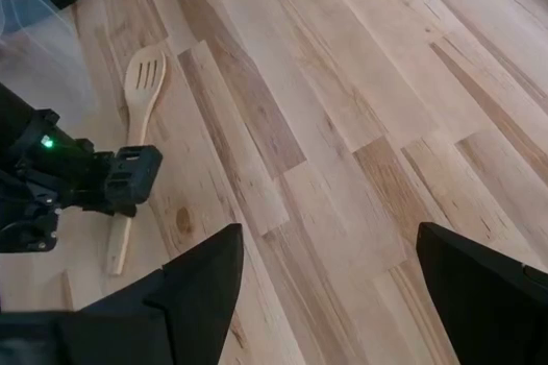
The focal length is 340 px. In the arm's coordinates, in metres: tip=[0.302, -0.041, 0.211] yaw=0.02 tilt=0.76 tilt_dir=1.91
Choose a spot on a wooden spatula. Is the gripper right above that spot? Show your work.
Wooden spatula: pixel (146, 71)
Going straight down, the gripper lands at: (384, 280)
Error right in the image: about -0.297 m
Error up in the image: about 0.276 m
Image right, in the arm's axes = (cos(yaw), sin(yaw)) = (cos(0.02), sin(0.02)) = (1.000, 0.020)
Image up, in the arm's axes = (-sin(yaw), cos(yaw)) = (-0.020, 1.000)
Move = error right * image right + error up * image up = -0.297 * (1.000, 0.020) + 0.276 * (-0.020, 1.000) = (-0.303, 0.270) m
Goal = tip + move = (0.302, -0.041) + (-0.303, 0.270) = (-0.001, 0.229) m
Distance to move = sqrt((-0.303)^2 + 0.270^2) = 0.406 m
Lined up (within 0.02 m)? 0.406 >= 0.02, so no
